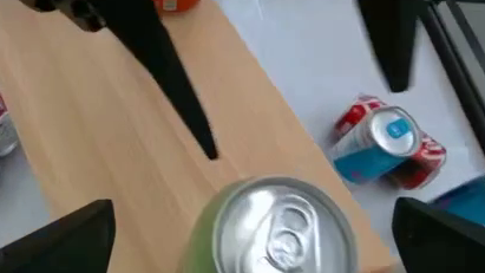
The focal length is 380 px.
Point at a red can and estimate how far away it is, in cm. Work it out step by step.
Pixel: (417, 170)
Endpoints: (403, 187), (438, 143)
Apparent size = √((438 - 403)² + (187 - 143)²) = 56 px
Physical size ≈ 6.3 cm
Distance from the camera = focal length × physical size / apparent size = 380 × 6.3 / 56 = 42.8 cm
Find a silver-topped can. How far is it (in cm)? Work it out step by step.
Pixel: (380, 143)
Endpoints: (359, 123), (392, 168)
Apparent size = √((392 - 359)² + (168 - 123)²) = 56 px
Physical size ≈ 5.1 cm
Distance from the camera = focal length × physical size / apparent size = 380 × 5.1 / 56 = 34.6 cm
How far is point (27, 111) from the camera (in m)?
0.270
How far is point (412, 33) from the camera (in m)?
0.149
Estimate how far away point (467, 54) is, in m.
2.009
